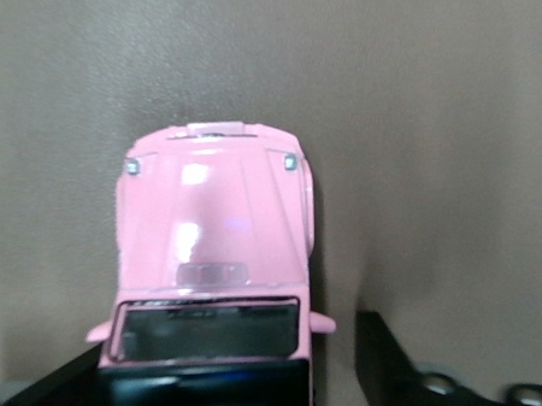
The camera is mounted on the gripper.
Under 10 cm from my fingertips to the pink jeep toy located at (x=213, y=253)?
yes
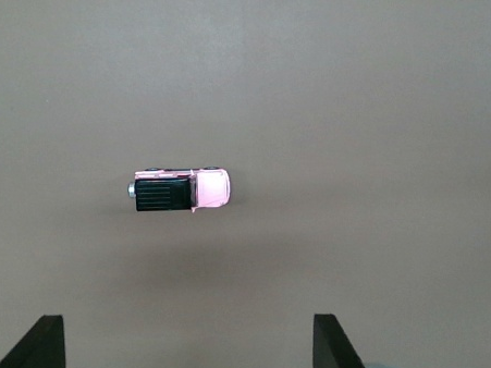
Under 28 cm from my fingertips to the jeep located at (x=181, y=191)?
no
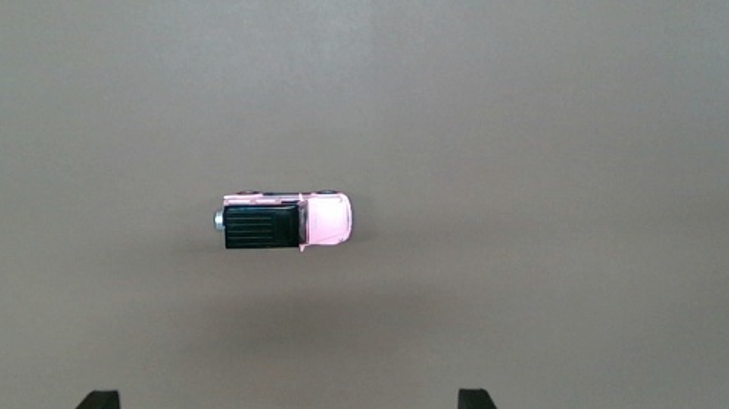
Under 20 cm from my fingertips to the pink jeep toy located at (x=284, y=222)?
no
